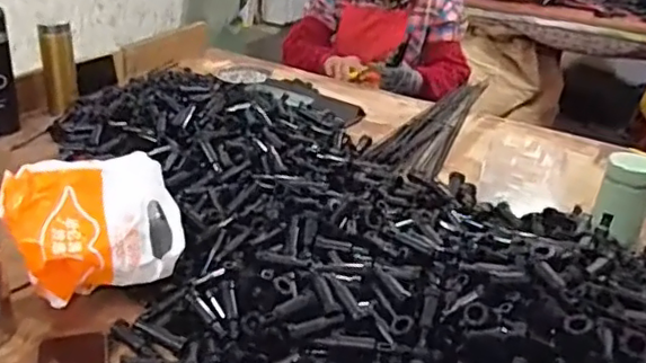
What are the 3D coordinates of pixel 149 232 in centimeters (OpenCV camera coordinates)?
(-19.9, 5.9, 72.9)

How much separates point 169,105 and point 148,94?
0.192 ft

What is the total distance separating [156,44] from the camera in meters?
1.48

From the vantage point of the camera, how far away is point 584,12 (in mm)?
2212

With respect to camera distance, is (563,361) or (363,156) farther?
(363,156)

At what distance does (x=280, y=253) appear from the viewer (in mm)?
787

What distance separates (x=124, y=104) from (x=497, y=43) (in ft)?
5.11

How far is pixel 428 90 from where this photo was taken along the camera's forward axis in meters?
1.57

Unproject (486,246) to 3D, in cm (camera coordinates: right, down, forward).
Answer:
(18.8, 7.6, 80.4)

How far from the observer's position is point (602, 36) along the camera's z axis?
2112mm

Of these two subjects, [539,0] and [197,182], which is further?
[539,0]

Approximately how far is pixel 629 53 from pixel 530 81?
30.8 cm

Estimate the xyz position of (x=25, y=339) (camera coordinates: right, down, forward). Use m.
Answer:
(-0.328, 0.176, 0.683)

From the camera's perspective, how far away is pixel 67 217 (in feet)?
2.31

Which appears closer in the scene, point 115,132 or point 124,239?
point 124,239

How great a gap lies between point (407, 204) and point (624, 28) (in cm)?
148.7

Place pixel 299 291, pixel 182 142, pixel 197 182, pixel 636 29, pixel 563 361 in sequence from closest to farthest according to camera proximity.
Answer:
1. pixel 563 361
2. pixel 299 291
3. pixel 197 182
4. pixel 182 142
5. pixel 636 29

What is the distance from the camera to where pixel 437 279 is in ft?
2.44

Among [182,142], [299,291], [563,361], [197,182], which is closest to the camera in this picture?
[563,361]

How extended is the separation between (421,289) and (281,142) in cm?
38.5

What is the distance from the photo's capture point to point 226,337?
70.0 centimetres

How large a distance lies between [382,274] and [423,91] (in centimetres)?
88.2

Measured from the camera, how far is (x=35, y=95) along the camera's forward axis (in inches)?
46.39
